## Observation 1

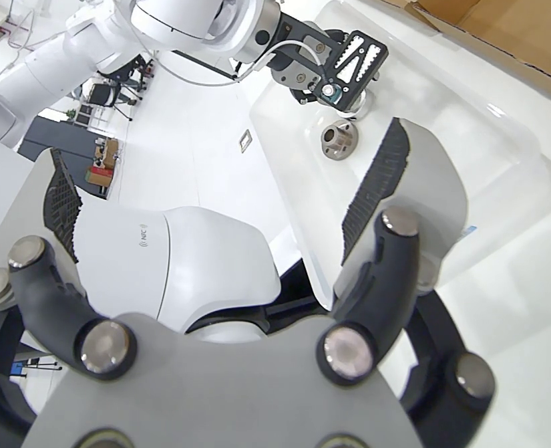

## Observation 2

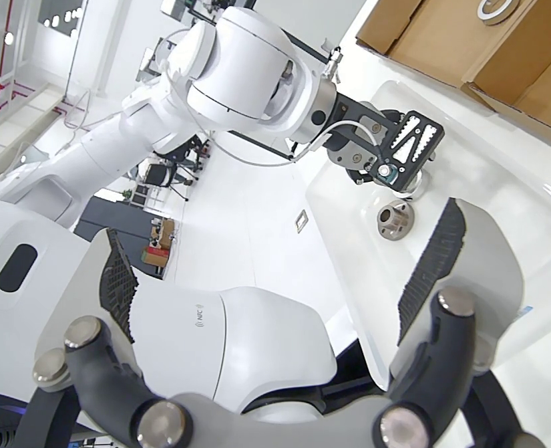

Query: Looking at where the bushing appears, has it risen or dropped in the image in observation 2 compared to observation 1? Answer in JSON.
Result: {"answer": "dropped"}
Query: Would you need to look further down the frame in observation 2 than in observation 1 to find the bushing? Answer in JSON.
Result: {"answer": "yes"}
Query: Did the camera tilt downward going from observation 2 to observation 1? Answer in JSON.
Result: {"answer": "yes"}
